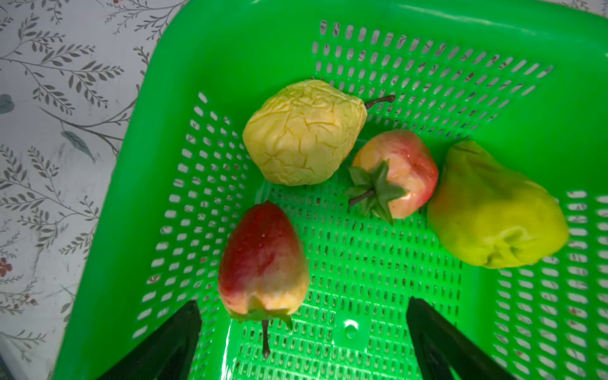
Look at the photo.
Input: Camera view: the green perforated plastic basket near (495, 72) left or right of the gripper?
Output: right
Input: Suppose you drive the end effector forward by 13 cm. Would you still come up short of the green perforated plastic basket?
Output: no
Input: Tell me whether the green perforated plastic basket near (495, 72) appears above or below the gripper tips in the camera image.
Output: above
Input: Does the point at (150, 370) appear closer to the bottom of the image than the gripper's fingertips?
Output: yes
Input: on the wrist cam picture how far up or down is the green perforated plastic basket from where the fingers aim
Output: 9.0 cm up
